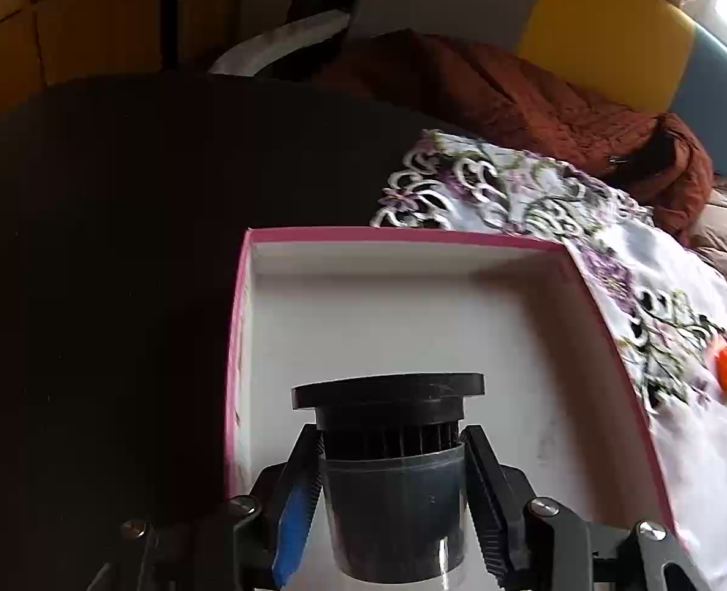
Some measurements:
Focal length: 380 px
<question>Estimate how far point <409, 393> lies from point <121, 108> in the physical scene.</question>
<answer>approx. 43 centimetres</answer>
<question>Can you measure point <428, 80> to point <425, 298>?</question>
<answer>approx. 49 centimetres</answer>
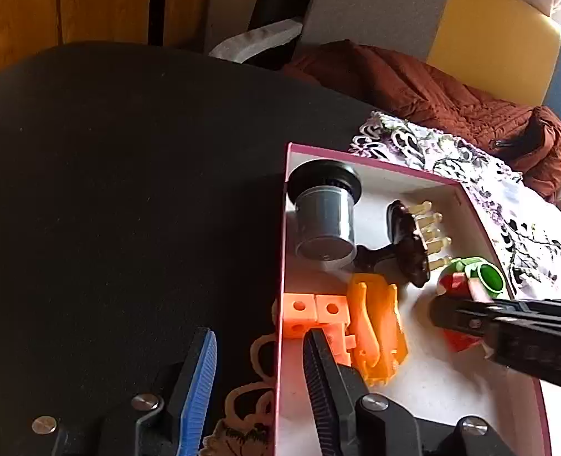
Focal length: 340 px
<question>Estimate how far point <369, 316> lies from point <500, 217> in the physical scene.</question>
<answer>approx. 28 centimetres</answer>
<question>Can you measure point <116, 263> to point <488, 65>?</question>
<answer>approx. 103 centimetres</answer>
